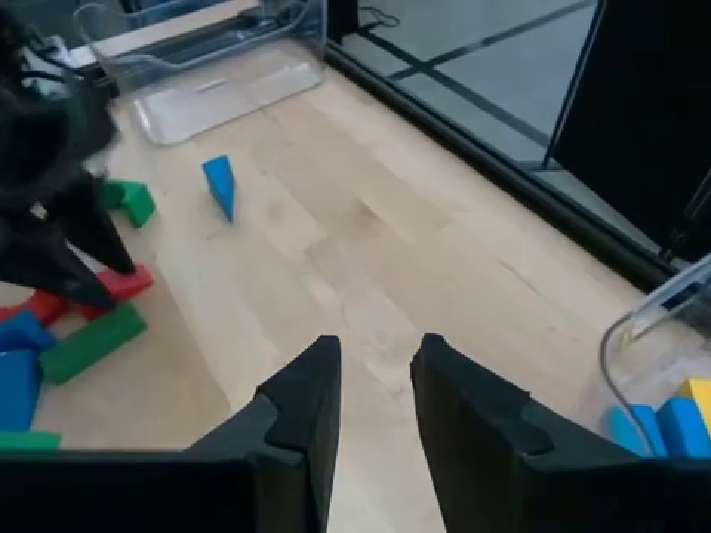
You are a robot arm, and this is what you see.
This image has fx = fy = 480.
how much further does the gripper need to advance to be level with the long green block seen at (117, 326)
22.3 centimetres
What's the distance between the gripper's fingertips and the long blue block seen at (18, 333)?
33.8 centimetres
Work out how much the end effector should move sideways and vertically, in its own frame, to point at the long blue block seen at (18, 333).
left: 24.1 centimetres, down: 11.0 centimetres
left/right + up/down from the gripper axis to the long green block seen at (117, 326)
left: 17.5 centimetres, down: 11.1 centimetres
